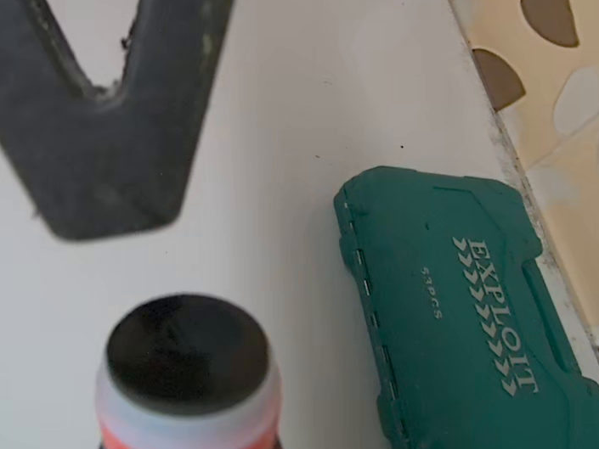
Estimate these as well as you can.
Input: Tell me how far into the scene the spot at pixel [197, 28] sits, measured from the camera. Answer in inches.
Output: About 2.4in from the camera.
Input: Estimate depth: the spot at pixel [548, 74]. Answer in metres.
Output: It's roughly 0.749m from the lens.
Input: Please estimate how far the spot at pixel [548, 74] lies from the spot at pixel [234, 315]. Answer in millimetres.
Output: Straight line: 751mm.
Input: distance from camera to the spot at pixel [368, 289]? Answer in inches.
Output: The camera is 19.8in from the spot at pixel [368, 289].
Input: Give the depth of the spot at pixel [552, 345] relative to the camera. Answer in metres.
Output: I'd say 0.557m.
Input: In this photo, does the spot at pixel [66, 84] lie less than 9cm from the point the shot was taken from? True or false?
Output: True
